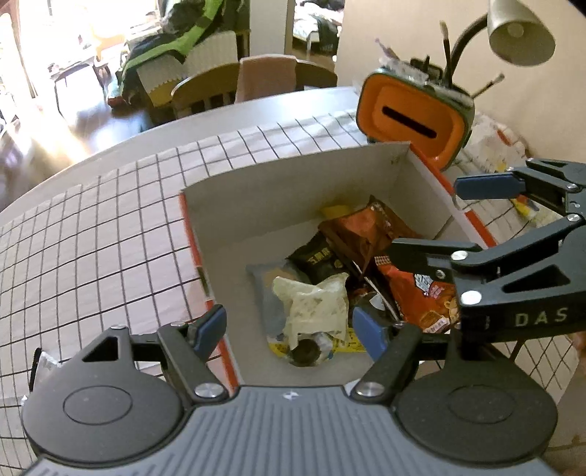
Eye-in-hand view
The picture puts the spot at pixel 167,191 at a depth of 37.1 cm.
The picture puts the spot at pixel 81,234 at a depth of 32.0 cm.
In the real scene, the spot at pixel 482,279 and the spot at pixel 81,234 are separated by 44.9 cm, point to point.
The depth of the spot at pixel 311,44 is 254.8 cm.
